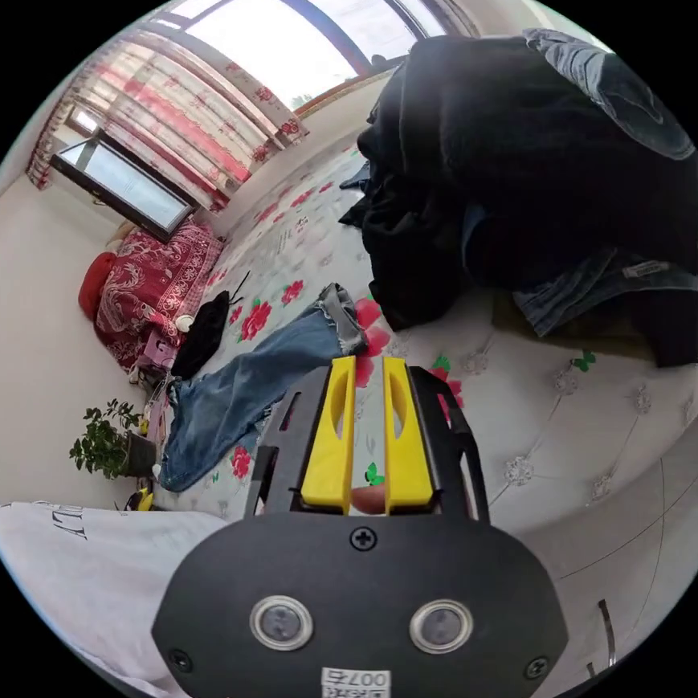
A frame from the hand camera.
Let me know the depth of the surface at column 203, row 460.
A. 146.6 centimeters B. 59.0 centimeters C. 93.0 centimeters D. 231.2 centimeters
B.
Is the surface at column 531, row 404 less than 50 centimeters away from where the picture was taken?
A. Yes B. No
A.
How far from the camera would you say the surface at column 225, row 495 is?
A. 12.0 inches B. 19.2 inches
B.
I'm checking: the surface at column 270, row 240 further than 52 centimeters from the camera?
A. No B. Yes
B.
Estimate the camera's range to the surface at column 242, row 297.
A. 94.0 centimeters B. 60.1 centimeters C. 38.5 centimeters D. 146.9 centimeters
A.
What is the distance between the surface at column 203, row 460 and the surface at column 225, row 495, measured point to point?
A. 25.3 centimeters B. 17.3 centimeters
B.
